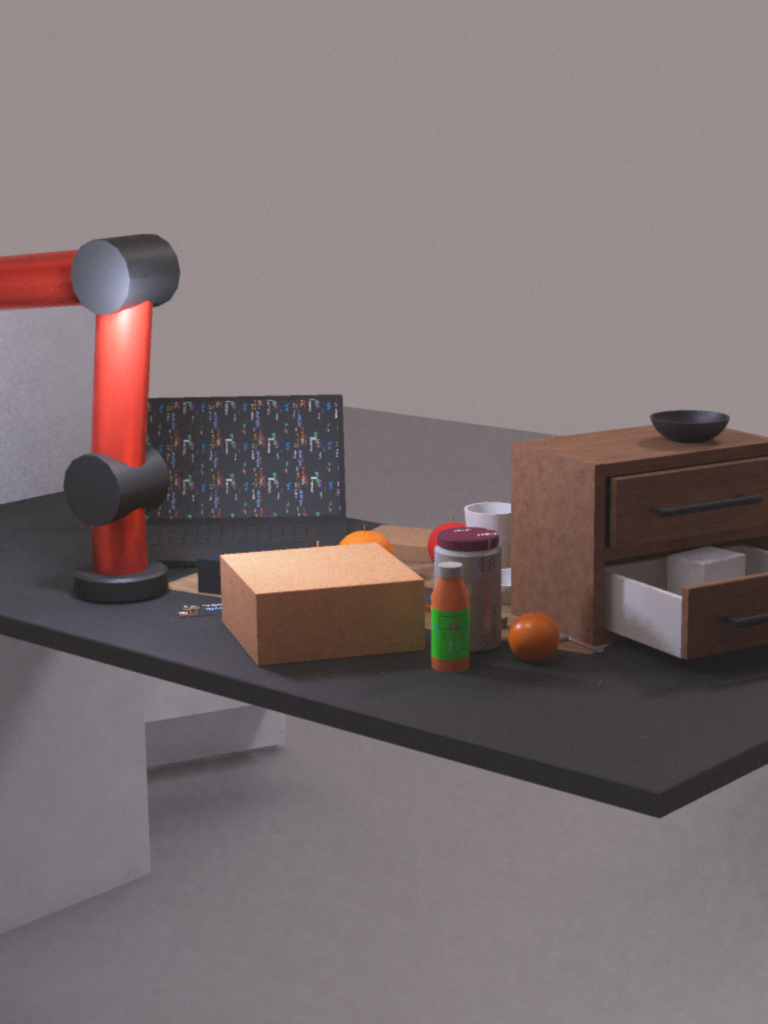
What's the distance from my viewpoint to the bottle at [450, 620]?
2.40 metres.
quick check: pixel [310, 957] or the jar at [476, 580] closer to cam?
Closer: the jar at [476, 580]
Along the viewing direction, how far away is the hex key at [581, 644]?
Approximately 2.51 metres.
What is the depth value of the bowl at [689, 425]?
Looks like 2.56 metres.
